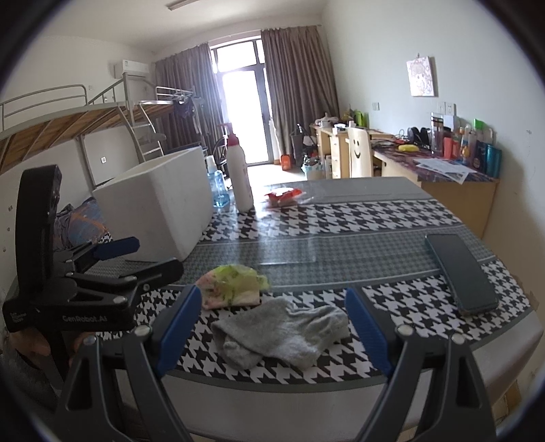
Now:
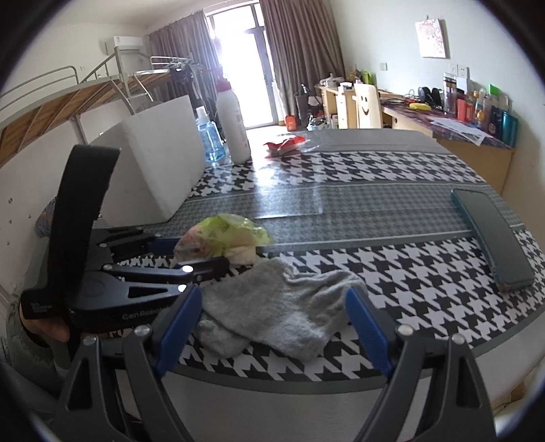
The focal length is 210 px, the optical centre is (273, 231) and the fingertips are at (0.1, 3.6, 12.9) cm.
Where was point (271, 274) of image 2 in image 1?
[276, 309]
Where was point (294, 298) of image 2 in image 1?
[294, 325]
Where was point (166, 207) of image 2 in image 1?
[182, 250]
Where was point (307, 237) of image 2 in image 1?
[303, 280]
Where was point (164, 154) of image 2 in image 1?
[183, 203]
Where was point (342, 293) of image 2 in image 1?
[329, 321]
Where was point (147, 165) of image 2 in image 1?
[169, 213]
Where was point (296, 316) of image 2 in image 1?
[296, 338]
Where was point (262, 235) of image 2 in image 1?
[263, 281]
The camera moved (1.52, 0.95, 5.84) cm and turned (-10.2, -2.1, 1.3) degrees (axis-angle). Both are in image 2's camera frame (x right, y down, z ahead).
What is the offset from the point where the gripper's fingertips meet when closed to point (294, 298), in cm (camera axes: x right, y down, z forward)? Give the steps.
Same point in image 1: (294, 325)
Lens distortion: too large to triangulate
Depth ~ 14.5 cm
Right of the camera ~ 1.5 cm
Down from the camera ~ 4.8 cm
Offset = (right, down, depth) - fingertips = (1.5, 4.8, 14.5) - (0.1, 3.6, 12.9) = (1.4, 1.2, 1.6) cm
If I closed now, would that point be between the fingertips? maybe
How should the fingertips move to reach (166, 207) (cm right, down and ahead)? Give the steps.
Same point in image 1: (182, 250)
Lens distortion: too large to triangulate
Depth ~ 26.3 cm
Right of the camera ~ -15.0 cm
Down from the camera ~ -3.3 cm
Offset = (right, down, depth) - fingertips = (-15.0, -3.3, 26.3) - (0.1, 3.6, 12.9) = (-15.1, -6.9, 13.4) cm
If I closed now, would that point be between the fingertips? no
